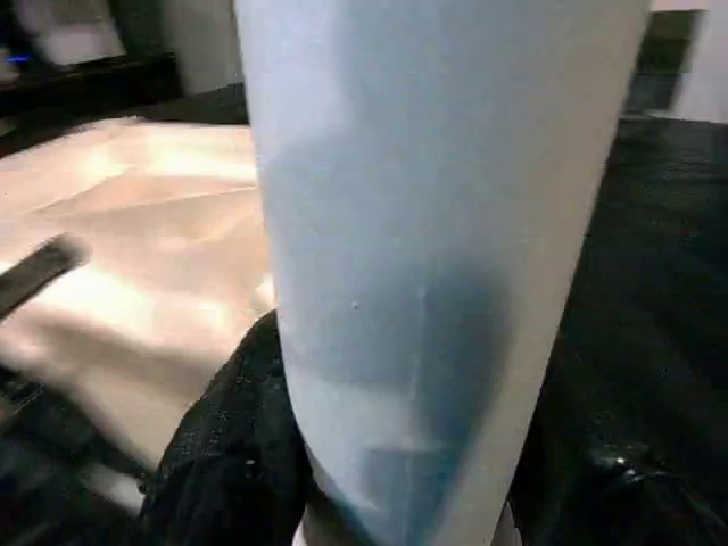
Find the tube and give the pixel.
Answer:
(432, 228)
